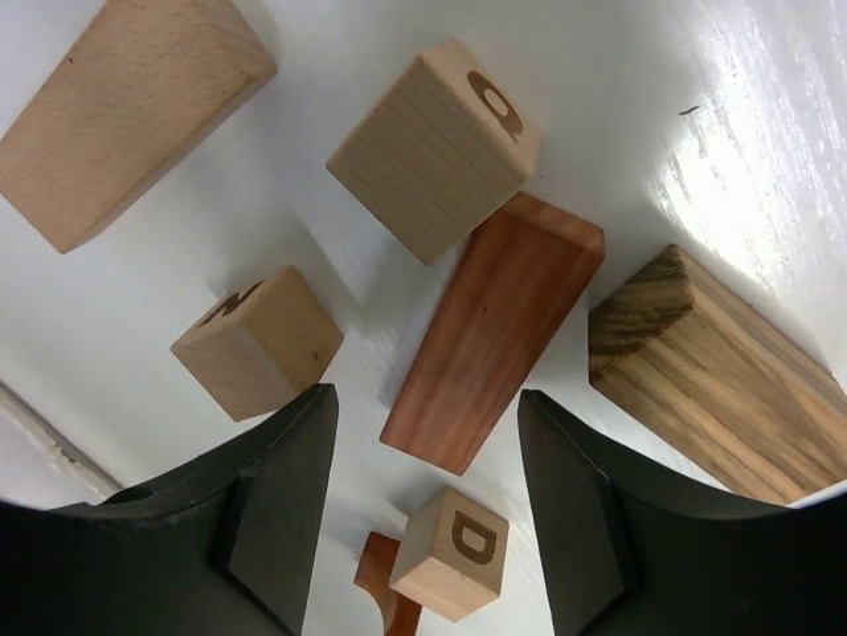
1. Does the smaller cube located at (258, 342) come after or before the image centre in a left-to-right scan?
Before
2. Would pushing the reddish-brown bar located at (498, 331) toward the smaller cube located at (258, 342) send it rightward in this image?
No
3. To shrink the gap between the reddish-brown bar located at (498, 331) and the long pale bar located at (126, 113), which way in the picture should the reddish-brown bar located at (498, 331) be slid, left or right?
Left
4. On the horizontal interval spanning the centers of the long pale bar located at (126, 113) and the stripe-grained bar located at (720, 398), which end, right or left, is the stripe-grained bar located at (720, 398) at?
Right
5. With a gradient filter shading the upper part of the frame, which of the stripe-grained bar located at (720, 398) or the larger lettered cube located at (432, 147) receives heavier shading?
The larger lettered cube
